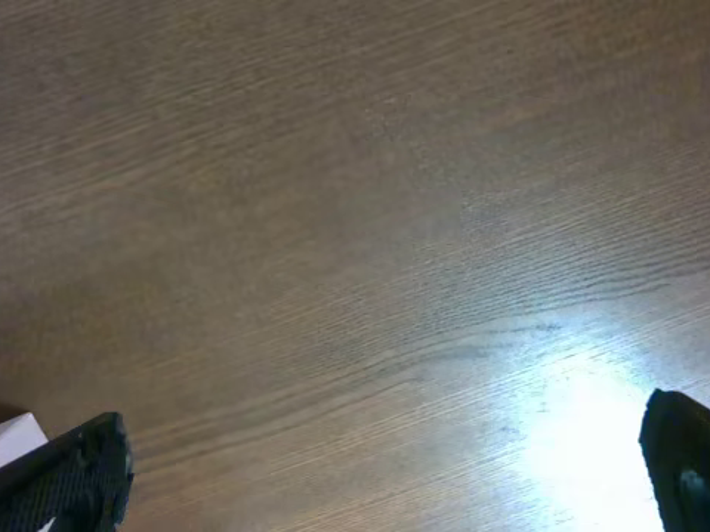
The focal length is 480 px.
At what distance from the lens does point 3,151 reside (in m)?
0.27

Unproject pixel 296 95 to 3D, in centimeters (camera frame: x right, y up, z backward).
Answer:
(-3.3, 9.7, -27.1)

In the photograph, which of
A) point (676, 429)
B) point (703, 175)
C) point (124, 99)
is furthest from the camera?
point (703, 175)

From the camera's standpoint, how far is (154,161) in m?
0.27

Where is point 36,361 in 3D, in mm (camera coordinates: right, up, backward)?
(-192, -57, -289)

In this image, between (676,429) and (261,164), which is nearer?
(676,429)

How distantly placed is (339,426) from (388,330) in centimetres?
7.1

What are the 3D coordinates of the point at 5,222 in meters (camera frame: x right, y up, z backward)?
(-0.199, 0.025, -0.273)

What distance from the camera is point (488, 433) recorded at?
1.048 feet

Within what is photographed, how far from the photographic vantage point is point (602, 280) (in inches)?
11.99

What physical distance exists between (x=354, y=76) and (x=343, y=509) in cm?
27.6

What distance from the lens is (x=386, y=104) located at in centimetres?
27.5

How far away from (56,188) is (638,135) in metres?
0.34

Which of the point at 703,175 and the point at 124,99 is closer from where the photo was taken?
the point at 124,99

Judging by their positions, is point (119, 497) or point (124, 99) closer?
point (119, 497)

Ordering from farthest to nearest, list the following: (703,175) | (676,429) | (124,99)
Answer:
(703,175) → (124,99) → (676,429)

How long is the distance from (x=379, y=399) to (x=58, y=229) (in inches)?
8.55

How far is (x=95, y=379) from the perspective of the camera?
0.963 feet

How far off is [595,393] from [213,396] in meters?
0.25

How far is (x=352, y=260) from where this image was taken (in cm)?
29.1

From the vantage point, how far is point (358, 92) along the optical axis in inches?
10.74

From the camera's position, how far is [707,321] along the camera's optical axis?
315 millimetres

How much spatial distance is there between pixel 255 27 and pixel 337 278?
14.9 centimetres
